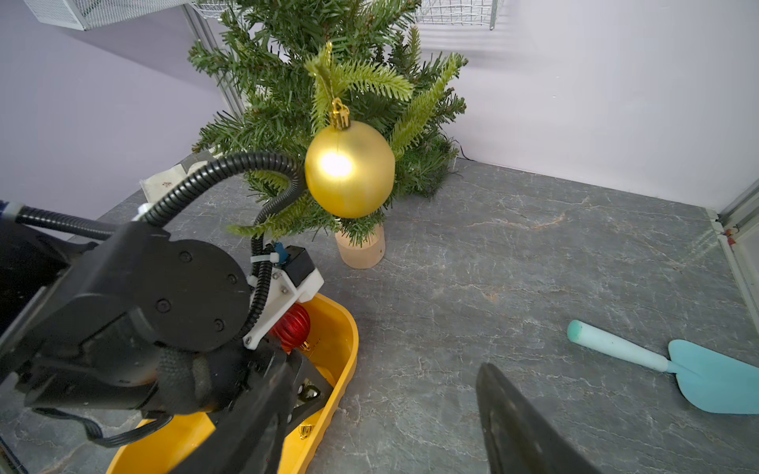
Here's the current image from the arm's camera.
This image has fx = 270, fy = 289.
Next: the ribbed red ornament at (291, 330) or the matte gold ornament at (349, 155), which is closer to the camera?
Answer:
The matte gold ornament
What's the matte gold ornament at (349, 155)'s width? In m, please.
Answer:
Approx. 0.055m
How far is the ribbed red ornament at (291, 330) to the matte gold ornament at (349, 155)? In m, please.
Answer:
Approx. 0.220m
